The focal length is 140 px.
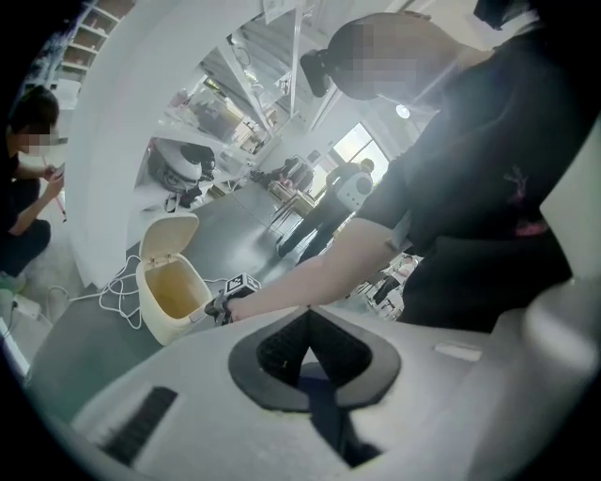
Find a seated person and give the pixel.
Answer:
(28, 188)

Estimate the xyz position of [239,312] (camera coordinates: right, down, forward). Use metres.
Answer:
(-0.151, 0.173, 0.297)

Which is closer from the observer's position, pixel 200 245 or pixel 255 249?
pixel 200 245

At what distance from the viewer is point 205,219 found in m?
1.279

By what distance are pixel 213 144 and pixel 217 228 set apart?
835 millimetres

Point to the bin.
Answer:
(154,324)

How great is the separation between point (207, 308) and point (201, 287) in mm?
195

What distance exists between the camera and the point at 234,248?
1368mm

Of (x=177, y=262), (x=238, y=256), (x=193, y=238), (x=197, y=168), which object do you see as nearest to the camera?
(x=177, y=262)

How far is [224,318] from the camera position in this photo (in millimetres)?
309

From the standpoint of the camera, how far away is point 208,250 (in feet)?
3.549

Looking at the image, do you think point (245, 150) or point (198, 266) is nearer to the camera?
point (198, 266)

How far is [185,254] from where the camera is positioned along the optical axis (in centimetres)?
86.0

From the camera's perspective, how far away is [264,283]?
53.72 inches

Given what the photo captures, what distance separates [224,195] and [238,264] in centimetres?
126.2

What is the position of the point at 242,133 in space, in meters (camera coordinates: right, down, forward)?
(-0.542, -0.934, 1.030)

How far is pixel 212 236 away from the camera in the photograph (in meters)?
1.226

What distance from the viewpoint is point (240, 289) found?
329 millimetres

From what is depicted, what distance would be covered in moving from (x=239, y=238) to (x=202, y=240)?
498 mm
